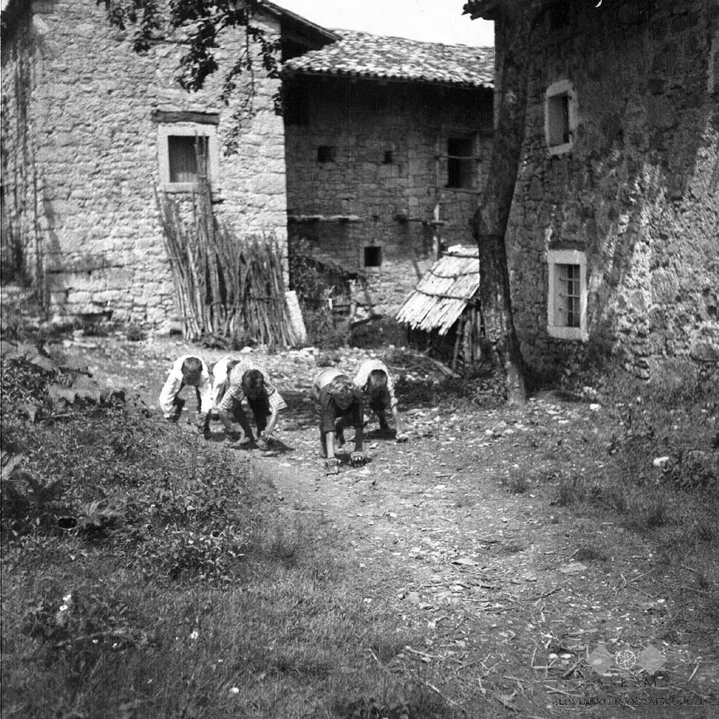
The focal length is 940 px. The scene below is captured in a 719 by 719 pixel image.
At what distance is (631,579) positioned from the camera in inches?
244

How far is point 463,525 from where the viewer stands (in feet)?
24.3

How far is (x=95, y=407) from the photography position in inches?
344

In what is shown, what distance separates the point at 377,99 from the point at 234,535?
15.0m

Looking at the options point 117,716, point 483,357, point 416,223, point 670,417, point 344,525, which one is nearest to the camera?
point 117,716

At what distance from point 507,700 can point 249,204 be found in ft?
44.6

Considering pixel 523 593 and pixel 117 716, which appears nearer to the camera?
pixel 117 716

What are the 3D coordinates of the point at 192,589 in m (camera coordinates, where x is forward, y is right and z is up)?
(5.50, -0.98, -1.35)

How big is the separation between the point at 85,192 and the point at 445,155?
7.84 m

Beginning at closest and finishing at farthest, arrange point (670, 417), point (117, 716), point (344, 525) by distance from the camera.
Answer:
point (117, 716) → point (344, 525) → point (670, 417)

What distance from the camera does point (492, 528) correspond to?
730cm

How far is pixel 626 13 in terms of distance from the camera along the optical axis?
36.7 ft

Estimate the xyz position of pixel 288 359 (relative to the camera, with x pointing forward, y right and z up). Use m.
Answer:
(16.17, -1.22, 0.01)

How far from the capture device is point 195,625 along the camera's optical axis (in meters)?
5.03

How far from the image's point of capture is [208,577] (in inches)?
226

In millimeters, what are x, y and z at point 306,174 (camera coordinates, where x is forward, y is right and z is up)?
(19109, -1086, 3765)

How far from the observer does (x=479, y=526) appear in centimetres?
736

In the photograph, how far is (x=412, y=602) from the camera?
236 inches

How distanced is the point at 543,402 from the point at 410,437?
2.12 m

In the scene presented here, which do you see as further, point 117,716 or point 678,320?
point 678,320

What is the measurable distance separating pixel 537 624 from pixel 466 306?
9720 mm

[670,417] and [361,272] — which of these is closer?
[670,417]

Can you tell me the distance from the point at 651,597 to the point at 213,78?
13553 mm
